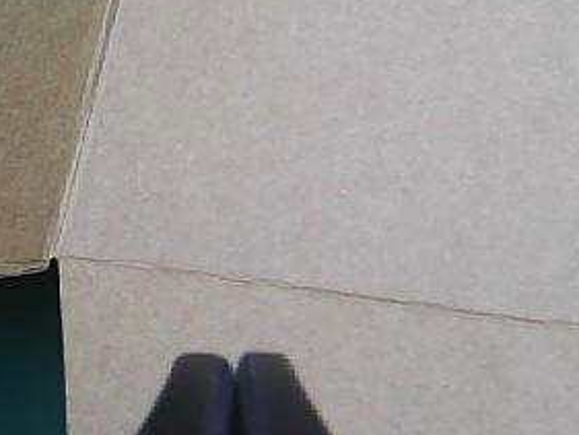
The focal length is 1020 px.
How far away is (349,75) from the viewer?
304mm

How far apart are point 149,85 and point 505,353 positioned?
0.432 feet

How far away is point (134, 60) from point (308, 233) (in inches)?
3.25

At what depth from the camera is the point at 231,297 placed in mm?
276

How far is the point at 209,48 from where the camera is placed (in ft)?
1.033

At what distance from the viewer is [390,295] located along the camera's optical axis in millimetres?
273

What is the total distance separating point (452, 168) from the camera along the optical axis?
287 mm

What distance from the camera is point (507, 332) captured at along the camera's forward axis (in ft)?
0.867

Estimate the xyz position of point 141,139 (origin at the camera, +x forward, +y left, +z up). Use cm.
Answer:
(30.1, 4.4, 2.3)

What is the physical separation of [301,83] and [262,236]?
0.052m

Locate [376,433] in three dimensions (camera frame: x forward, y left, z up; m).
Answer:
(0.257, -0.021, -0.053)

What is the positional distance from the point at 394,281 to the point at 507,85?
6.9 centimetres

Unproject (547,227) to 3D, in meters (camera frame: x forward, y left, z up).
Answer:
(0.276, -0.068, -0.002)

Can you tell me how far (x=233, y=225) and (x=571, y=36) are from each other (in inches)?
4.44

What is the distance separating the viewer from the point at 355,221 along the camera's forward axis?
0.928 feet

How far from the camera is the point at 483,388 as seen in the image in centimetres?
25.9

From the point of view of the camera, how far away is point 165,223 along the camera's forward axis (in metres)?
0.288

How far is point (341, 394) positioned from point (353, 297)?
0.087ft
